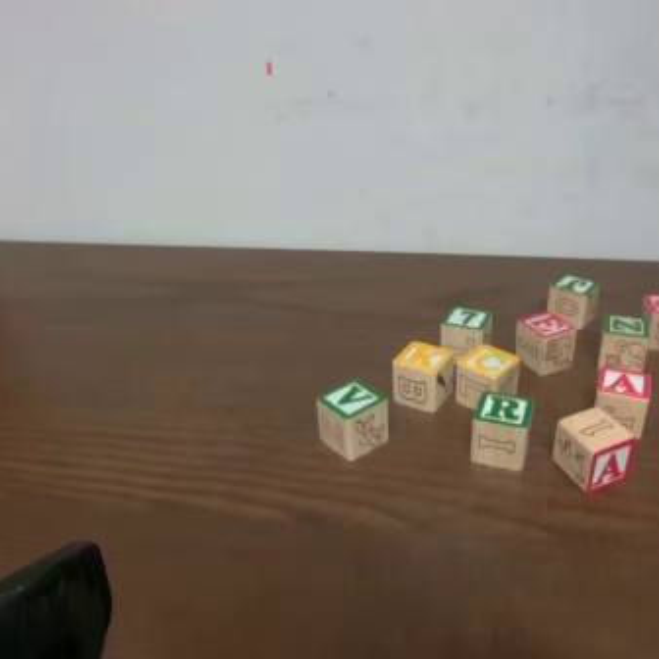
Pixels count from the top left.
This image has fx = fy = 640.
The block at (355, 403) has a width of 1.6 inches.
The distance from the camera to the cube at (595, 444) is 12.9 inches.
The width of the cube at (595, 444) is 1.8 inches.
